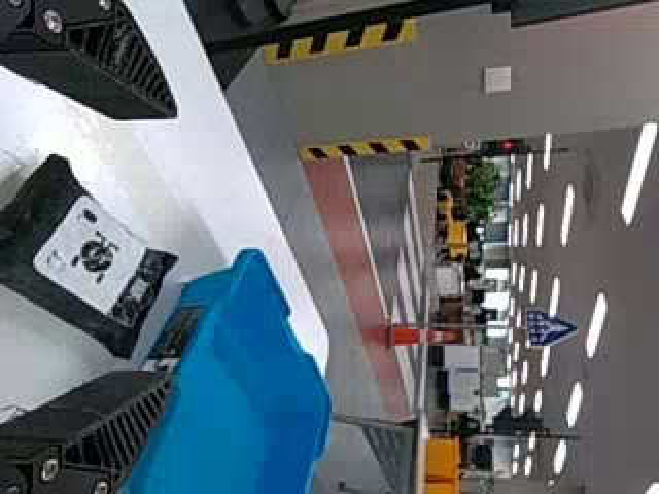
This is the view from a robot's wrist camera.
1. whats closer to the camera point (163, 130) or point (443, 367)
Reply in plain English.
Comparing how far point (163, 130) and point (443, 367) are from the camera, the nearer is point (163, 130).
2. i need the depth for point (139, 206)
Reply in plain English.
Point (139, 206) is at a depth of 15.5 in.
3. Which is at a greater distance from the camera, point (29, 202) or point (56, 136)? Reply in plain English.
Between point (29, 202) and point (56, 136), the object deeper in the scene is point (56, 136).
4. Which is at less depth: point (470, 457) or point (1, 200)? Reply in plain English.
In the depth comparison of point (470, 457) and point (1, 200), the closer one is point (1, 200).
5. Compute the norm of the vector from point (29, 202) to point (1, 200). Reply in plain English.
Point (29, 202) and point (1, 200) sit about 1.1 in from each other.
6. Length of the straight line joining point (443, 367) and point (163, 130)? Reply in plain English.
The 3D distance between point (443, 367) and point (163, 130) comes to 332.6 in.
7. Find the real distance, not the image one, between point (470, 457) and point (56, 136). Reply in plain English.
Point (470, 457) and point (56, 136) are 323.0 in apart.
